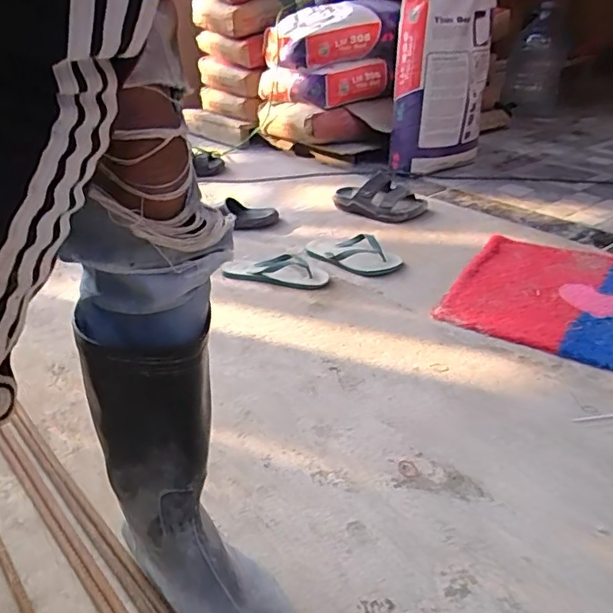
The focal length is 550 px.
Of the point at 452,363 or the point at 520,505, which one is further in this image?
the point at 452,363

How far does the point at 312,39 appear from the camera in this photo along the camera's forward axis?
206.4cm

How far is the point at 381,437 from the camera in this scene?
90.2 cm

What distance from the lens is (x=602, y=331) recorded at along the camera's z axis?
3.979 feet

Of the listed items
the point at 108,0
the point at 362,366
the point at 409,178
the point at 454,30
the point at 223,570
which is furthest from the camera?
the point at 409,178

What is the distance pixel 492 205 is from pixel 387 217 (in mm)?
356

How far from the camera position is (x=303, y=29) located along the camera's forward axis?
6.787 ft

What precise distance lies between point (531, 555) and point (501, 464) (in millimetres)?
169

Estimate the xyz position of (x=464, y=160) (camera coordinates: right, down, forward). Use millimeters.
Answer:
(624, -582, 2260)

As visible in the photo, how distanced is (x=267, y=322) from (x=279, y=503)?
21.92 inches

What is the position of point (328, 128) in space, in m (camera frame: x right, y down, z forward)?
(0.086, -0.719, 2.257)

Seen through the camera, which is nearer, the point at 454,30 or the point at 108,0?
the point at 108,0

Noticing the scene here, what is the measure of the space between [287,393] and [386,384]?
0.19 m

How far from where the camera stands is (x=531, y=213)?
1780 mm

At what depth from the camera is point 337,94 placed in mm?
2077

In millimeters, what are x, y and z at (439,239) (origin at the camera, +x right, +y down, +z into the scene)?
(382, -193, 1635)

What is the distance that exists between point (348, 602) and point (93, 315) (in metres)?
0.44

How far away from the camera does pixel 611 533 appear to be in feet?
2.45

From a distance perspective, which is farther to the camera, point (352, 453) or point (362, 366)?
point (362, 366)

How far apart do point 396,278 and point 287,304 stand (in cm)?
30.1

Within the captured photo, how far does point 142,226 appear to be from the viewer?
0.40 m

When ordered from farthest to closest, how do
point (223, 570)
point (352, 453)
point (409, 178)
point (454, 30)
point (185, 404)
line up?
point (409, 178)
point (454, 30)
point (352, 453)
point (223, 570)
point (185, 404)

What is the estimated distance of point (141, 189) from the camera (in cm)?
39.3
